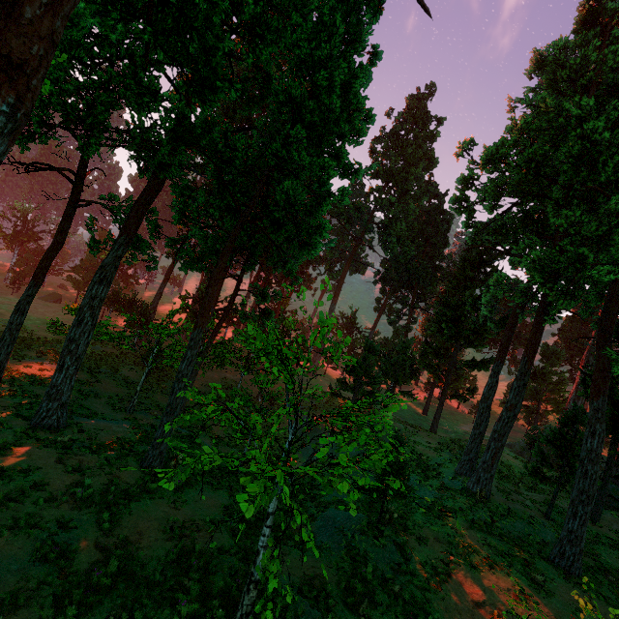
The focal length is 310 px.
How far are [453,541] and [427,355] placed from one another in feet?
72.2

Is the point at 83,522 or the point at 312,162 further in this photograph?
the point at 312,162

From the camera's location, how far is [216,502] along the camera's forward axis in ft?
40.5

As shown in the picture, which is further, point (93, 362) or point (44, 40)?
point (93, 362)

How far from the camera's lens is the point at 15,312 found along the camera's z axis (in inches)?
568

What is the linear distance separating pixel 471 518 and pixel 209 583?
1266 centimetres

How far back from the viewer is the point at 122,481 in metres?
11.1

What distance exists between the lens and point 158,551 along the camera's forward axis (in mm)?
8891

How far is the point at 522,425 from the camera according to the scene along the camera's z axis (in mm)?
47812

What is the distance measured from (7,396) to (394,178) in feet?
141

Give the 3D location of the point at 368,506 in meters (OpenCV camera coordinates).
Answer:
(2.80, 9.26, 14.55)

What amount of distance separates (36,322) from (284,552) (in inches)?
1494

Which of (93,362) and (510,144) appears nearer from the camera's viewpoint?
(510,144)

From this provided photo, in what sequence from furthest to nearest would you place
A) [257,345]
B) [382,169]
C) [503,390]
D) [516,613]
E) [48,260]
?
[503,390], [382,169], [48,260], [516,613], [257,345]

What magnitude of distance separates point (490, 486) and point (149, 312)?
109 feet

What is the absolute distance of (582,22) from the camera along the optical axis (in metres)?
18.6

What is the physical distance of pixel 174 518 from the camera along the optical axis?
10258 millimetres

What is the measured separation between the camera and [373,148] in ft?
137

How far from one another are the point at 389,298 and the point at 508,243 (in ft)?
81.6

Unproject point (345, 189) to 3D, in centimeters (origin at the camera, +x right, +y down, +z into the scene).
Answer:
(160, -531, 1364)

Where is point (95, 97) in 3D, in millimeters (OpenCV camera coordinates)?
(-8685, -8606, 12547)

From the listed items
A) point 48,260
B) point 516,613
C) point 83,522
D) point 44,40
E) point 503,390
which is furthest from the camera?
point 503,390

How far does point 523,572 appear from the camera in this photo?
12.3m
